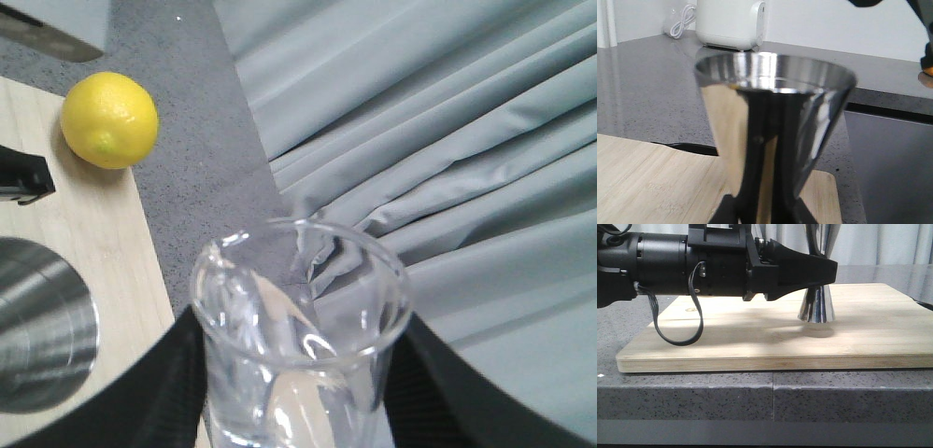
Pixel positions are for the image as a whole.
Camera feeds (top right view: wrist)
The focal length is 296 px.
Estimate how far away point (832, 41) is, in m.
1.193
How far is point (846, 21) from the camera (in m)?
1.155
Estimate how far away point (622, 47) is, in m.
0.809
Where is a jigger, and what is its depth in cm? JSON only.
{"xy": [774, 108], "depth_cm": 6.8}
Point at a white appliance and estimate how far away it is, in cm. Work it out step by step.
Position in the image: (731, 22)
Opposite edges: (695, 25), (764, 25)
Size in pixels = 764 − 695 = 69 px
True size ≈ 22.2 cm
Distance from the camera = focal length × true size / size in pixels = 296 × 22.2 / 69 = 95.2 cm
